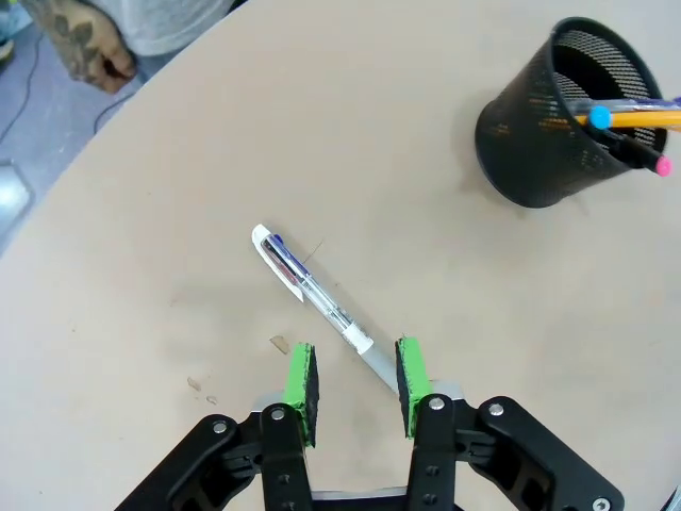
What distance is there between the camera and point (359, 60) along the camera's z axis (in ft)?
0.764

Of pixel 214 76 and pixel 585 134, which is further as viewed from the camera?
pixel 214 76

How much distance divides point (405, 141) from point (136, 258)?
0.181 meters

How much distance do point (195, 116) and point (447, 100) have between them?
0.164 metres

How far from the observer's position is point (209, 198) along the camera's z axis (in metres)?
0.220

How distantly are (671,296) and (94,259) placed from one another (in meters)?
0.436

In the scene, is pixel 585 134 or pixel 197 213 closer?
pixel 585 134

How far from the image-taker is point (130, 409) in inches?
8.16

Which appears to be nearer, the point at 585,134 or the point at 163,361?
the point at 585,134

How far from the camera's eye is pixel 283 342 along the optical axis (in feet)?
0.710

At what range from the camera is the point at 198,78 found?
225 mm

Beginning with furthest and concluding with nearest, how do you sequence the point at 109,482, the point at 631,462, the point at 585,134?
the point at 631,462, the point at 109,482, the point at 585,134

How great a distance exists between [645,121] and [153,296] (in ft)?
0.945

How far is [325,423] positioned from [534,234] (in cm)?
17.8

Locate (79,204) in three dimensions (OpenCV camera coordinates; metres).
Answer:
(-0.173, -0.037, 0.214)

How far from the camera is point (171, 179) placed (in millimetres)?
219

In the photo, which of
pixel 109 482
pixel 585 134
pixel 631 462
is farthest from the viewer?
pixel 631 462

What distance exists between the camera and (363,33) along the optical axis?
235mm

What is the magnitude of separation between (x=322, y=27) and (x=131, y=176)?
6.41 inches

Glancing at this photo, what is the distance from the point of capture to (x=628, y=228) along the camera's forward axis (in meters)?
0.236

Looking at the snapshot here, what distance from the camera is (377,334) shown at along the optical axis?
22.0cm

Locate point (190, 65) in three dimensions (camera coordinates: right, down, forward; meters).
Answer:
(-0.101, -0.132, 0.226)

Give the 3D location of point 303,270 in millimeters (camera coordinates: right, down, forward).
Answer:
(-20, 6, 212)
